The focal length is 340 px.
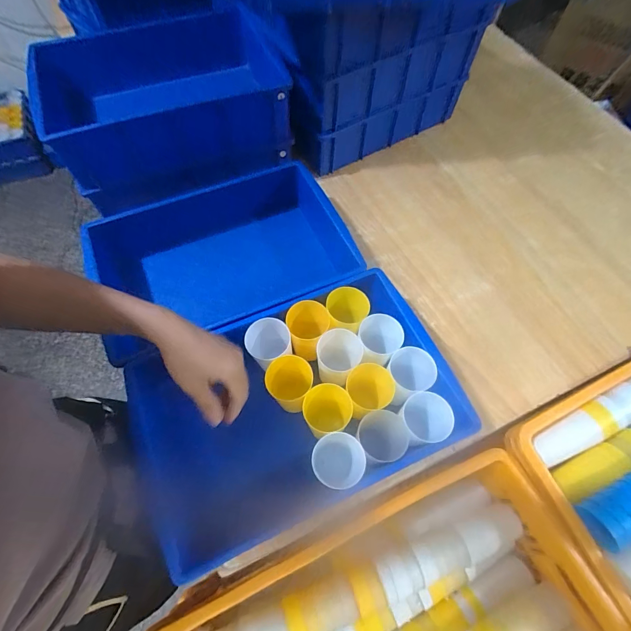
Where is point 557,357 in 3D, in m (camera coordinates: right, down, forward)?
(0.429, 0.076, 0.615)

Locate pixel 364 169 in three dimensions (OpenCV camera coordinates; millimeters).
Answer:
(111, -337, 809)

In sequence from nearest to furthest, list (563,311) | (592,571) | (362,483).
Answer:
1. (362,483)
2. (592,571)
3. (563,311)

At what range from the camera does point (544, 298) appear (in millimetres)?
689

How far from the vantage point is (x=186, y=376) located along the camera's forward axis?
35.2 centimetres

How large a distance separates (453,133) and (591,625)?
1.043 meters

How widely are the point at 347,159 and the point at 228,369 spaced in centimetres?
68.7

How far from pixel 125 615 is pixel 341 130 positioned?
952 millimetres

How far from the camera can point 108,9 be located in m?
0.798

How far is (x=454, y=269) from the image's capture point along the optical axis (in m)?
0.693

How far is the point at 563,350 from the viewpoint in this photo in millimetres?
624

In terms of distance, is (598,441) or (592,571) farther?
(598,441)

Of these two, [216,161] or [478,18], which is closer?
[216,161]

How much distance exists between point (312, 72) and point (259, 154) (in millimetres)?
178

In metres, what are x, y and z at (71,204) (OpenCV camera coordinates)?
(-1.378, -0.622, 1.908)

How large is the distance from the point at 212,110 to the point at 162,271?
1.013 feet

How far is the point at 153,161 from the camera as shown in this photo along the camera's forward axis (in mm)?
626

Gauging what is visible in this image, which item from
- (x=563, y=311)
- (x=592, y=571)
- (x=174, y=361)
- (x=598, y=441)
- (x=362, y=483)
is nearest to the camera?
(x=174, y=361)

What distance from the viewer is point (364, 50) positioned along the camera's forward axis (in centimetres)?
60.1

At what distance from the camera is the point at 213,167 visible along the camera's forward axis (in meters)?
0.642

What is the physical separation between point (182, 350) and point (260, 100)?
0.495 meters

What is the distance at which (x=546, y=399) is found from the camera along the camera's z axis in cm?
57.3

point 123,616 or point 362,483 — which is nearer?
point 362,483
